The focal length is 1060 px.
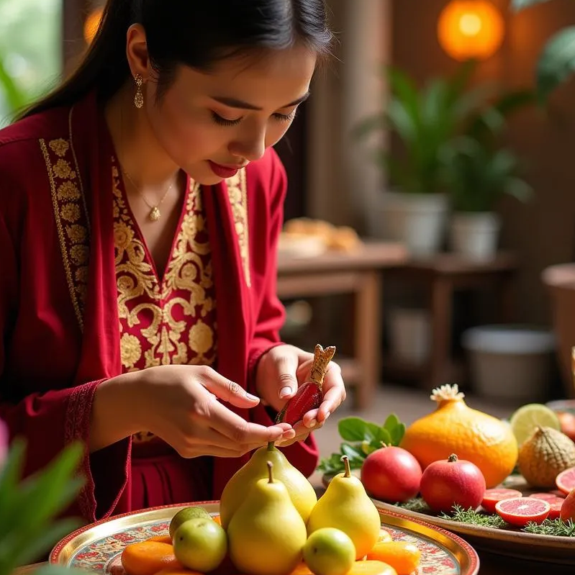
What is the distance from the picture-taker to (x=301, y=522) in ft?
3.19

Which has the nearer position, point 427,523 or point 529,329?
point 427,523

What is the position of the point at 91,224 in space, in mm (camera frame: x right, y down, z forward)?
(-252, -81, 1357)

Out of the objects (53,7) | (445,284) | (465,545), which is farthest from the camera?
(53,7)

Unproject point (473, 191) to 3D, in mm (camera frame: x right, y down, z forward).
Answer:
(956, -495, 5433)

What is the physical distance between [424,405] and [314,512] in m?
4.16

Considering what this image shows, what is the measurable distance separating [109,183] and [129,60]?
166 mm

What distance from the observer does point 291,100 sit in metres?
1.22

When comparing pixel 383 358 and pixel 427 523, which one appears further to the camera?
pixel 383 358

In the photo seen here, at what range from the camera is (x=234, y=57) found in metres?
1.18

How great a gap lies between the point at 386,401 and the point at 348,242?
891 millimetres

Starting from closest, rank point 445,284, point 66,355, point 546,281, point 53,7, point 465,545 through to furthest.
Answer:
point 465,545, point 66,355, point 546,281, point 445,284, point 53,7

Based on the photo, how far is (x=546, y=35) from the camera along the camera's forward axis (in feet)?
18.1

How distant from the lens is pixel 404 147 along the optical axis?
630 cm

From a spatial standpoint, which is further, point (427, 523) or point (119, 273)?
point (119, 273)

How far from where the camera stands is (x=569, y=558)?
3.63 feet

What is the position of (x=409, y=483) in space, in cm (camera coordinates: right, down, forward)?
(14, 23, 125)

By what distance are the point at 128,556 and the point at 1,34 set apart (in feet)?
24.6

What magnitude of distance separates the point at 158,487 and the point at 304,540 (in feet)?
1.65

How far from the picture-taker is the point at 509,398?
5.18 meters

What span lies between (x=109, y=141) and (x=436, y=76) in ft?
16.0

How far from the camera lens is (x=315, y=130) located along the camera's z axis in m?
5.86

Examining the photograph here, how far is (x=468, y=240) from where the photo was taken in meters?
5.41
